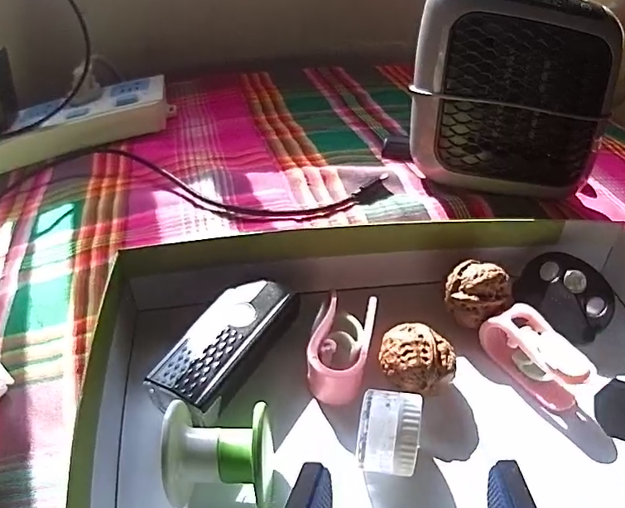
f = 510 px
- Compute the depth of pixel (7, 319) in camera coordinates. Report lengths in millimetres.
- About 222 millimetres.
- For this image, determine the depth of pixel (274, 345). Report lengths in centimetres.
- 19.6 centimetres.
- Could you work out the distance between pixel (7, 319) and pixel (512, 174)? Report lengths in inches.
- Best guess: 11.2 inches.
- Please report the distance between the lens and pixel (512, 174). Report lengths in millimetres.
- Maybe 282 millimetres.
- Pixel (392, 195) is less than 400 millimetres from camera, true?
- yes
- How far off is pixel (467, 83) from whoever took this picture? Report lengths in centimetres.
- Close to 26.0 centimetres.
